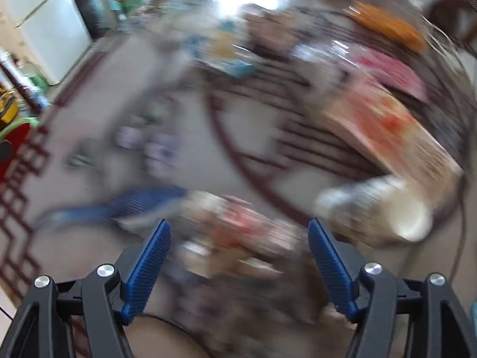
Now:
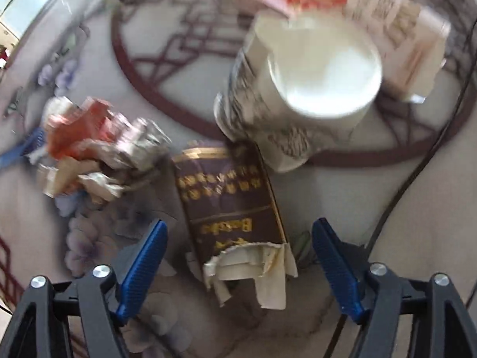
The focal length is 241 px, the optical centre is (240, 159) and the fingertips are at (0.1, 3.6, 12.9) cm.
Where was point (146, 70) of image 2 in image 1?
[256, 167]
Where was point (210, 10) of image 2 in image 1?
[301, 120]
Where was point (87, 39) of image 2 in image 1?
[181, 115]
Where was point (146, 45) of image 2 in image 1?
[250, 142]
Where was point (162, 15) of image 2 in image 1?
[258, 114]
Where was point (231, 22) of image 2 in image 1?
[321, 137]
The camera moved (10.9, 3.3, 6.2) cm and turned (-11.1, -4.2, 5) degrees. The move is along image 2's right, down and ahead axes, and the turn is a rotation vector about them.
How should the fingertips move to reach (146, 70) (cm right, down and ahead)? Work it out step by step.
Match in image 1: (256, 167)
Lens distortion: too large to triangulate
Estimated depth ≈ 17.3 cm
Right of the camera ≈ -7.6 cm
Down from the camera ≈ -7.2 cm
From the fingertips = (right, down, depth) - fingertips = (-7.6, -7.2, 17.3) - (0.1, 3.6, 12.9) = (-7.7, -10.8, 4.4) cm
Between the fingers? no
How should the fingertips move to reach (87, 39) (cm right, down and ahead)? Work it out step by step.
Match in image 1: (181, 115)
Lens distortion: too large to triangulate
Estimated depth ≈ 19.8 cm
Right of the camera ≈ -16.7 cm
Down from the camera ≈ -13.1 cm
From the fingertips = (right, down, depth) - fingertips = (-16.7, -13.1, 19.8) - (0.1, 3.6, 12.9) = (-16.8, -16.7, 6.9) cm
Between the fingers? no
